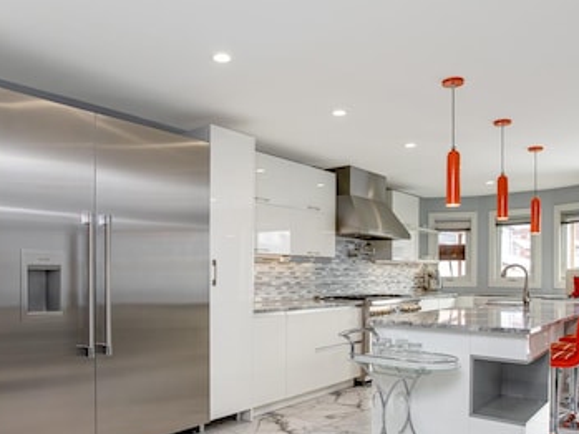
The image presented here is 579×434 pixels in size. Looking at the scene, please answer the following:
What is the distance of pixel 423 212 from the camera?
8159 millimetres

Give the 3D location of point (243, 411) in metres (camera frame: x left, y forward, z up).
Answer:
(0.38, 3.92, -1.59)

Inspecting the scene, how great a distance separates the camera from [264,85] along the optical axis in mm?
3368

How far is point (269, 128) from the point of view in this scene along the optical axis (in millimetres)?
4306

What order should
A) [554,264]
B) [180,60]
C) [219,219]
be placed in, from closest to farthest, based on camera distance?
1. [180,60]
2. [219,219]
3. [554,264]

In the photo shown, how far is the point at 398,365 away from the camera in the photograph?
2.64 meters

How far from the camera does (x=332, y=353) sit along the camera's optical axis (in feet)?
16.0

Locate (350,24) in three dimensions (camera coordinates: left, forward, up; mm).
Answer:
(-297, 2581, 933)

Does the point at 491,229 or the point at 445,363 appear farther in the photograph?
the point at 491,229

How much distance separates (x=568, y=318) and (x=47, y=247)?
140 inches

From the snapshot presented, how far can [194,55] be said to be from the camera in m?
2.93

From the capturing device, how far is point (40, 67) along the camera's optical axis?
10.1 ft

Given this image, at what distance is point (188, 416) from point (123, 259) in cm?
124

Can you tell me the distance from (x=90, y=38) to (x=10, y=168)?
31.7 inches

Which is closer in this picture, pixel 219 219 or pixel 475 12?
pixel 475 12

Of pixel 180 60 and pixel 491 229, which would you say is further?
pixel 491 229

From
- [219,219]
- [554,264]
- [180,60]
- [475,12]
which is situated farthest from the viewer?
[554,264]

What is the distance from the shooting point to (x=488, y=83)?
10.9 feet

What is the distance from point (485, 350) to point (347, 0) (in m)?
2.01

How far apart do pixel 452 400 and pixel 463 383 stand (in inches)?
4.9

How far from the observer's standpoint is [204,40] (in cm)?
276

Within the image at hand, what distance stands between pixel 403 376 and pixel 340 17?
1920 millimetres

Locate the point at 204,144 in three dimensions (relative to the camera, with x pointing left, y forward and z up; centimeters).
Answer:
(63, 374, 52)
